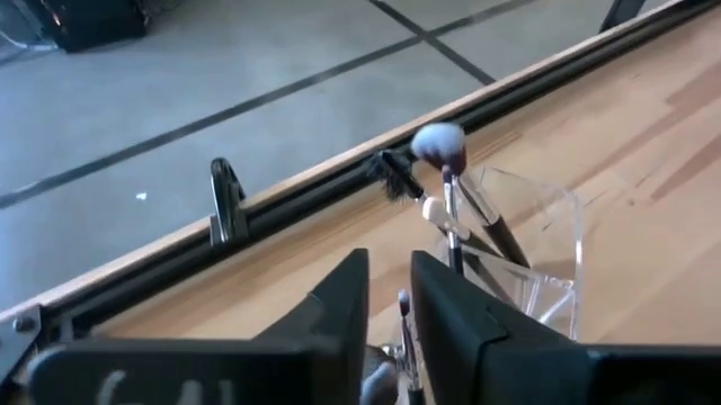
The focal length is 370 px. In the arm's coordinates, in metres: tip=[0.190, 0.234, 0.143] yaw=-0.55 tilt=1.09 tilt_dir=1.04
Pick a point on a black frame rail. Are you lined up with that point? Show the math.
Black frame rail: at (59, 322)
Going straight down, the gripper lands at: (391, 398)
Error right in the picture ~ -0.207 m
Error up in the picture ~ 0.039 m
Picture right, in the arm's axes = (cos(yaw), sin(yaw)) = (cos(-0.55), sin(-0.55)) = (0.853, -0.523)
Picture up, in the arm's axes = (-sin(yaw), cos(yaw)) = (0.523, 0.853)
Move = error right * picture right + error up * picture up = -0.207 * (0.853, -0.523) + 0.039 * (0.523, 0.853) = (-0.156, 0.142) m
New position = tip + move = (0.190, 0.234) + (-0.156, 0.142) = (0.034, 0.376) m
Length of the move = sqrt((-0.156)**2 + 0.142**2) = 0.211 m
Lined up (within 0.02 m)? 0.211 >= 0.02, so no
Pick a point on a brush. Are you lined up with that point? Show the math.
Brush: at (439, 140)
Going straight down, the gripper lands at: (391, 398)
Error right in the picture ~ 0.025 m
Error up in the picture ~ 0.076 m
Picture right, in the arm's axes = (cos(yaw), sin(yaw)) = (cos(-0.55), sin(-0.55)) = (0.853, -0.523)
Picture up, in the arm's axes = (-sin(yaw), cos(yaw)) = (0.523, 0.853)
Move = error right * picture right + error up * picture up = 0.025 * (0.853, -0.523) + 0.076 * (0.523, 0.853) = (0.061, 0.052) m
New position = tip + move = (0.190, 0.234) + (0.061, 0.052) = (0.251, 0.286) m
Length of the move = sqrt(0.061**2 + 0.052**2) = 0.080 m
Lined up (within 0.02 m)? 0.080 >= 0.02, so no
